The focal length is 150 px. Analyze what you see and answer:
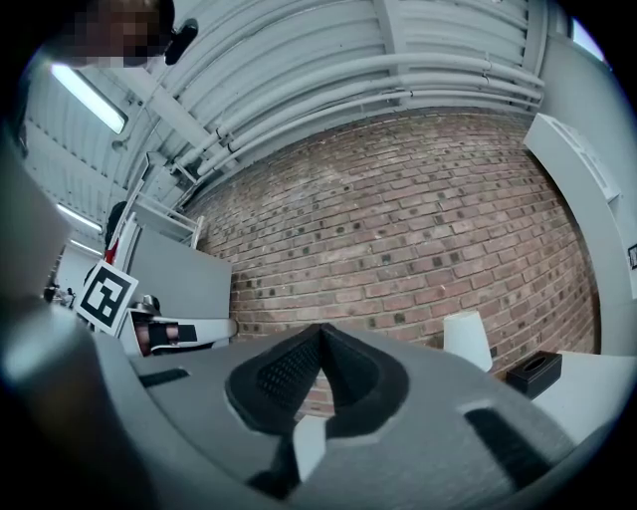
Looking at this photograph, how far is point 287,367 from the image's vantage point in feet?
0.218

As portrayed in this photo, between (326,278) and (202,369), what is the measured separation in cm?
60.4

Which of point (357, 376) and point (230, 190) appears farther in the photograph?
point (230, 190)

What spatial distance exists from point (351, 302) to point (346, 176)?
65.9cm

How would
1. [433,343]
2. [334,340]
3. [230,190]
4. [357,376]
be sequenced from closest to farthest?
[357,376]
[334,340]
[433,343]
[230,190]

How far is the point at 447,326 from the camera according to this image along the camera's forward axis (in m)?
0.343

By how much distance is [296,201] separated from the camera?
0.858m

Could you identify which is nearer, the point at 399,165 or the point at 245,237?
the point at 399,165

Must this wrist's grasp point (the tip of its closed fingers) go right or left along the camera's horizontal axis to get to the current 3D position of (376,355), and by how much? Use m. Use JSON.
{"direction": "right", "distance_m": 0.034}

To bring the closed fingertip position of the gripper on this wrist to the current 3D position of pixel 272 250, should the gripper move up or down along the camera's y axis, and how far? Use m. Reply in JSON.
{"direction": "up", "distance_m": 0.051}

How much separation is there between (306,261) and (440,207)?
0.670 meters

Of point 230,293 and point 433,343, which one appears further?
point 230,293

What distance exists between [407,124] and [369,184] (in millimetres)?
675

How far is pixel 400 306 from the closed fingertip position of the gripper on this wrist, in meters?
0.521

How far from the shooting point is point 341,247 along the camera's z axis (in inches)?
26.07

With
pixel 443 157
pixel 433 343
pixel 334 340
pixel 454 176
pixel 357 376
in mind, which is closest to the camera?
pixel 357 376

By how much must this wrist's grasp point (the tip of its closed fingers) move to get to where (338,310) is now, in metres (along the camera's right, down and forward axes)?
(0.077, 0.188, 0.469)

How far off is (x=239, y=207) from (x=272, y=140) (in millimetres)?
732

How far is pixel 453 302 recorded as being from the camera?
43.3cm

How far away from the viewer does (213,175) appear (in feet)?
4.806

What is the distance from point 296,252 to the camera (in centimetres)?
73.7

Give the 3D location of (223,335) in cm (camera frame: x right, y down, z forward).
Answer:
(-11.6, 10.1, 14.5)

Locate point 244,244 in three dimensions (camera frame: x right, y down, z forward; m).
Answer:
(-0.492, -0.036, 0.895)

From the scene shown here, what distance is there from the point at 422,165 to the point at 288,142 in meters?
1.117

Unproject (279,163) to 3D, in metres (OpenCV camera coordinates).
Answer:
(-0.338, -0.690, 1.081)

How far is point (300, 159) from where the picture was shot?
1001 mm

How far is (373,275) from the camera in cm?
57.5
